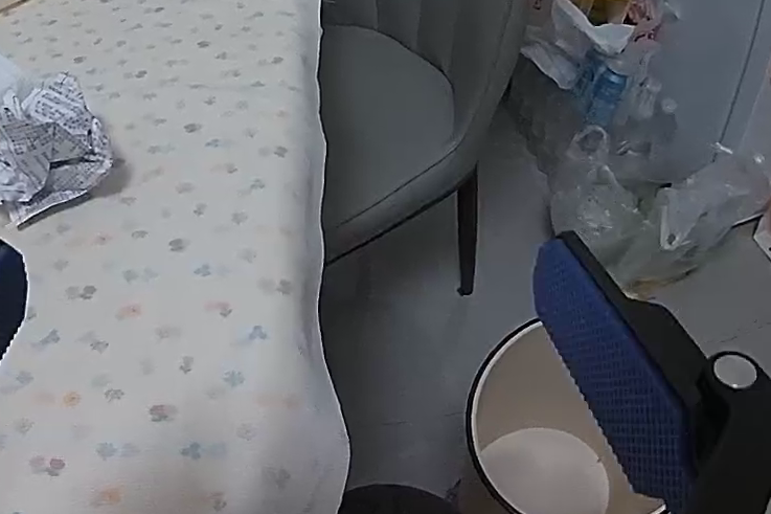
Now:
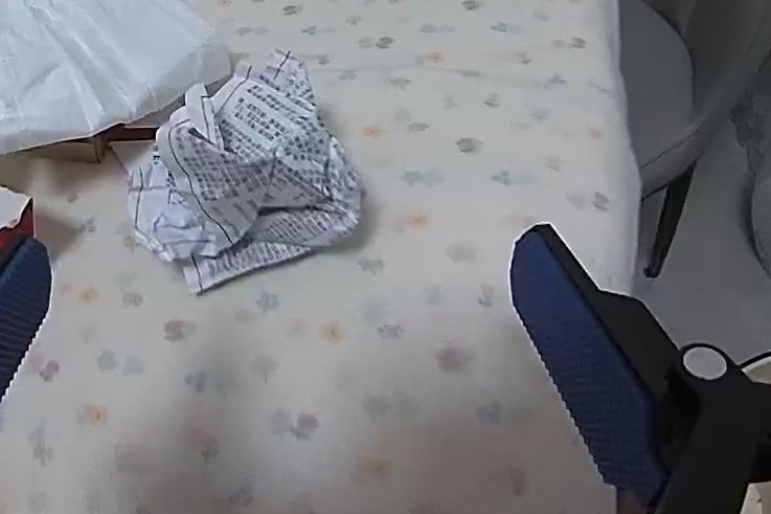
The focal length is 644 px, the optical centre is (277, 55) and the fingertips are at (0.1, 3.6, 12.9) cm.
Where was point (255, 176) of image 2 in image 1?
[44, 134]
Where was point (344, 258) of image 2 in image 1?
[110, 197]
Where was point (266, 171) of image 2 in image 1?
[50, 130]
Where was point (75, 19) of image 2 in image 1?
out of view
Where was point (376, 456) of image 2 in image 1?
[131, 302]
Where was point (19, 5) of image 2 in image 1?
out of view
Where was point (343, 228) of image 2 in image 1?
[102, 171]
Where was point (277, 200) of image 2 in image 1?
[60, 154]
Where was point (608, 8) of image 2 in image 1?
[308, 38]
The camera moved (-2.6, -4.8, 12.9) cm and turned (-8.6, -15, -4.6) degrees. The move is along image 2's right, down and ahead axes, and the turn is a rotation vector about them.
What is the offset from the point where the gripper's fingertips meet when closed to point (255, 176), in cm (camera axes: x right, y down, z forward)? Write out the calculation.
Same point in image 1: (44, 134)
Lens distortion: small
Corrected for the turn = (44, 134) rotated by (8.6, 15, 4.6) degrees = (221, 24)
Disparity in y = 24 - 176 = -152 px
Pixels from centre = 24 - 55 = -31 px
Depth = (focal length * move down - pixels from centre * move ahead) / disparity = (644 * (-4.8) - (-31) * 12.9) / (-152) = (-3091.2 - (-399.9)) / (-152) = -2691.3 / (-152) = 17.7 cm
Right of the camera = (x - centre x) * depth / focal length = (255 - 277) * 17.7 / 644 = -0.6 cm
Down from the camera = (y - centre y) * depth / focal length = (176 - 55) * 17.7 / 644 = 3.3 cm
From the fingertips = (right, down, depth) - fingertips = (-0.6, 3.3, 17.7) - (0.1, 3.6, 12.9) = (-0.7, -0.3, 4.8) cm
Would closing now pinch that exact spot? no
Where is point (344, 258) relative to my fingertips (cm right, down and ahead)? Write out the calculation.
Same point in image 1: (110, 197)
Lens distortion: small
Corrected for the turn = (110, 197) rotated by (8.6, 15, 4.6) degrees = (277, 88)
Disparity in y = 88 - 258 = -170 px
Pixels from centre = 88 - 55 = 33 px
Depth = (focal length * move down - pixels from centre * move ahead) / disparity = (644 * (-4.8) - 33 * 12.9) / (-170) = (-3091.2 - 425.7) / (-170) = -3516.9 / (-170) = 20.7 cm
Right of the camera ~ 2.2 cm
Down from the camera ~ 6.7 cm
From the fingertips = (right, down, depth) - fingertips = (2.2, 6.7, 20.7) - (0.1, 3.6, 12.9) = (2.1, 3.1, 7.8) cm
Would closing now pinch that exact spot? no
